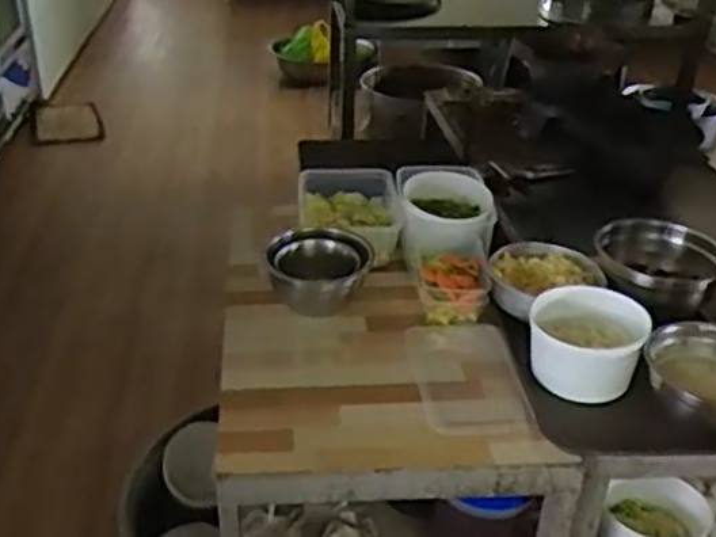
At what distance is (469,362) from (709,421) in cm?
35.0

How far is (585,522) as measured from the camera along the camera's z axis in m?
1.22

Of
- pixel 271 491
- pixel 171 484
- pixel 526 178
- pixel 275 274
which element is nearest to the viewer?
pixel 271 491

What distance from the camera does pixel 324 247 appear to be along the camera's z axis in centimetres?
148.0

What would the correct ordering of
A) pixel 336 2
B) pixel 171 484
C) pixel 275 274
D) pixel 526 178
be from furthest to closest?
pixel 336 2 → pixel 526 178 → pixel 171 484 → pixel 275 274

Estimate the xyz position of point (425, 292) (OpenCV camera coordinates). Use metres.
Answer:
(0.113, 0.040, 1.425)

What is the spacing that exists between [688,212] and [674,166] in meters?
0.12

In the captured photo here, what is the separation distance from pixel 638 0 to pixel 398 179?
134.7 centimetres

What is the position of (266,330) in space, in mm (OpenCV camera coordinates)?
(-153, 103, 1395)

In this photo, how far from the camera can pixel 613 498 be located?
1397 mm

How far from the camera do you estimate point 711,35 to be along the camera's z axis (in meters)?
2.60

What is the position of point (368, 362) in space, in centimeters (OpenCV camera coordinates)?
(1.7, 15.5, 138.4)

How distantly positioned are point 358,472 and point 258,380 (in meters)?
0.30

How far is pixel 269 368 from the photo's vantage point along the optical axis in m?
1.38

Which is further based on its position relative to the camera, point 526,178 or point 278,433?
point 526,178

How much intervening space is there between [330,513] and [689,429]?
588 mm

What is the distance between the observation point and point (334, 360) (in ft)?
4.61

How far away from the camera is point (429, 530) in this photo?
136.7 cm

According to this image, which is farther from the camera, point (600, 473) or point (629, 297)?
point (629, 297)

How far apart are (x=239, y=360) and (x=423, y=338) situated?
30.7 centimetres

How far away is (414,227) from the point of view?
154.8 cm

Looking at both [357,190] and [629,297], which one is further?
[357,190]

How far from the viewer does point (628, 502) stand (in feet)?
4.62
